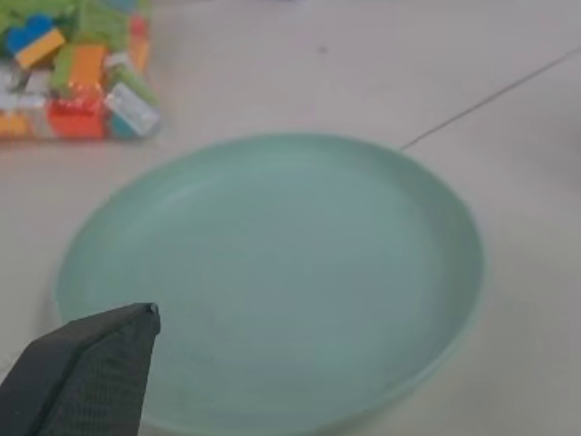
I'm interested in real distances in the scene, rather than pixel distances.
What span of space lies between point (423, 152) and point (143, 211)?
162 millimetres

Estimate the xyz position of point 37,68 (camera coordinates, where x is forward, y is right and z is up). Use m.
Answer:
(0.403, -0.156, 0.092)

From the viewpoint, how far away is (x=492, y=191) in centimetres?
33.4

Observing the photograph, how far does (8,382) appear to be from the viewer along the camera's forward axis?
7.1 centimetres

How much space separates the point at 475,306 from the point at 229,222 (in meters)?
0.136

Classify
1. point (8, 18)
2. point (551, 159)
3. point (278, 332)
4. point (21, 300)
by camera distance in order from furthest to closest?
point (8, 18) > point (551, 159) > point (21, 300) > point (278, 332)

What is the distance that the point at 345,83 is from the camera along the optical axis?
44.4cm

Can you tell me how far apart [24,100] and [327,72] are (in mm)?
202

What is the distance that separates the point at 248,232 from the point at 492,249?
121 mm

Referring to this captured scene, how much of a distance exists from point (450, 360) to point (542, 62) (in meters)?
0.281

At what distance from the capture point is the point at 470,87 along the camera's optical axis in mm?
424

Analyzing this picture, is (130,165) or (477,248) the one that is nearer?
(477,248)

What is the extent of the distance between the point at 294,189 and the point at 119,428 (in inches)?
10.37

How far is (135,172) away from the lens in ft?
1.262

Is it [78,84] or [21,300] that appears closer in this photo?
[21,300]

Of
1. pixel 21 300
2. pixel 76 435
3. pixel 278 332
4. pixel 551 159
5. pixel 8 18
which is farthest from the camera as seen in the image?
pixel 8 18

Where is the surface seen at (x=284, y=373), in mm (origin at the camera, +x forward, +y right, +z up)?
(248, -2, -63)

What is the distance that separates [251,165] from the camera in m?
0.354

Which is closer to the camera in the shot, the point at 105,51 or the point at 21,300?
the point at 21,300

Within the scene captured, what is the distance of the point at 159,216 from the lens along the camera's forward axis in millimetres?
332

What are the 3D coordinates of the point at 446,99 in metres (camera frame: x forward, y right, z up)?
(0.416, 0.103, 0.077)

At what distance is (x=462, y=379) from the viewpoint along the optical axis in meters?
0.237

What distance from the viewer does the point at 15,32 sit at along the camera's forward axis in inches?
15.85
